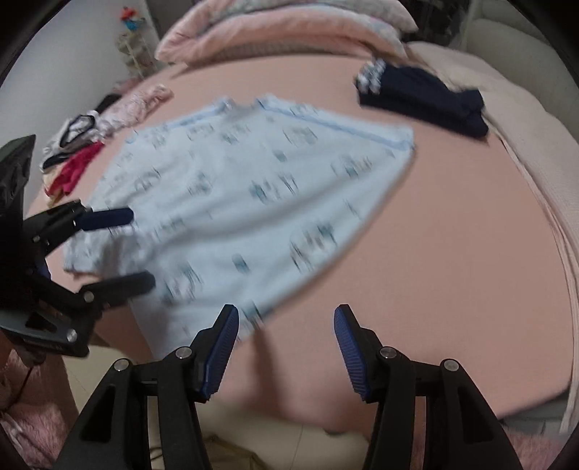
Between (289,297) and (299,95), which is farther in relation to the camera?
(299,95)

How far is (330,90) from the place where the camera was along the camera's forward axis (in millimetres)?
328

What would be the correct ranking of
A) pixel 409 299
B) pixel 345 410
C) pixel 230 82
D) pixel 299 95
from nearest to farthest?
pixel 345 410 < pixel 409 299 < pixel 299 95 < pixel 230 82

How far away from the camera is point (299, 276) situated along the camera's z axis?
0.156 metres

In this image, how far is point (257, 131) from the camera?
26.2cm

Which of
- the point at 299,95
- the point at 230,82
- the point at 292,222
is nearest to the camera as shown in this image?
the point at 292,222

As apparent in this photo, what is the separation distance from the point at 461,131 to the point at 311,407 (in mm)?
403

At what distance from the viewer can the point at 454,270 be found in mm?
144

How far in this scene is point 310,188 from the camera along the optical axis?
0.637ft

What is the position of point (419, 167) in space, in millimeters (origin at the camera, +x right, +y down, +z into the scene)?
(140, -88, 204)

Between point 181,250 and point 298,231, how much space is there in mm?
101

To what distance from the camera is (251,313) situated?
0.149 m

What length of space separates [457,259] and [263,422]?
190mm

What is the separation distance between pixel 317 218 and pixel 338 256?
0.035 meters

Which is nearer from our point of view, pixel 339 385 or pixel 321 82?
pixel 339 385

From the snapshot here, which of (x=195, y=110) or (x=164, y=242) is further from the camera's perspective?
(x=195, y=110)

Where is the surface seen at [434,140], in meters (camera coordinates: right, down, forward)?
(0.191, -0.144, 0.228)

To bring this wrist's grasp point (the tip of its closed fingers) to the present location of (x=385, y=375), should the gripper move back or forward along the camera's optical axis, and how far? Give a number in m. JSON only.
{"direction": "back", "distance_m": 0.063}

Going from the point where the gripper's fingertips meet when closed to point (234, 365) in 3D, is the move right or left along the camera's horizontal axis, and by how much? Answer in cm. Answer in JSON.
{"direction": "left", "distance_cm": 3.9}

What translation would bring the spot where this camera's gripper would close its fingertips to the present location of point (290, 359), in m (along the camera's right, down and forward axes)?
(-0.001, 0.035, 0.003)

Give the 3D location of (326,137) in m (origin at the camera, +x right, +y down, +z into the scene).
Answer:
(0.042, -0.128, 0.235)

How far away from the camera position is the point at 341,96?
0.310 m

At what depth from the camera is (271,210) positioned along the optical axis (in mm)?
186

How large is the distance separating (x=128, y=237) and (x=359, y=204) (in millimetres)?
229

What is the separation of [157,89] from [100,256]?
1.901 feet

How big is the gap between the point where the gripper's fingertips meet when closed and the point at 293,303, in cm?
2.2

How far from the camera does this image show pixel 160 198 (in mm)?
216
